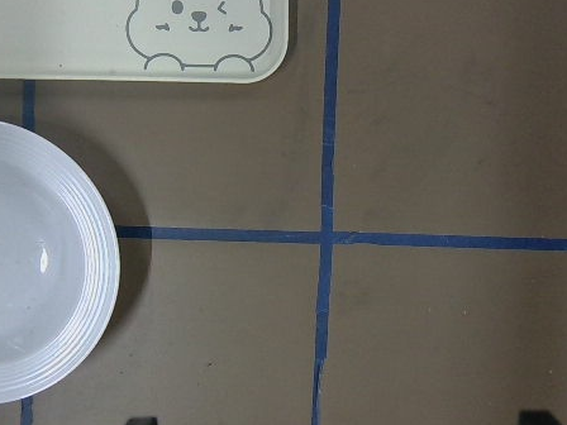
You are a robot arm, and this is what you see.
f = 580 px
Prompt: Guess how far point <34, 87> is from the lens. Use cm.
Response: I'd say 47.6 cm.

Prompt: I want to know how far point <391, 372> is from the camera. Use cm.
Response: Close to 49.3 cm.

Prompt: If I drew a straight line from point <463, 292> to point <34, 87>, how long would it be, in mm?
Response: About 390 mm, straight-line.

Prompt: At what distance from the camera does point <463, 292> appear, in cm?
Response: I'd say 48.8 cm.

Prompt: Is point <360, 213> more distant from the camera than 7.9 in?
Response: yes

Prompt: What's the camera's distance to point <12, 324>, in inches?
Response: 19.1 in.

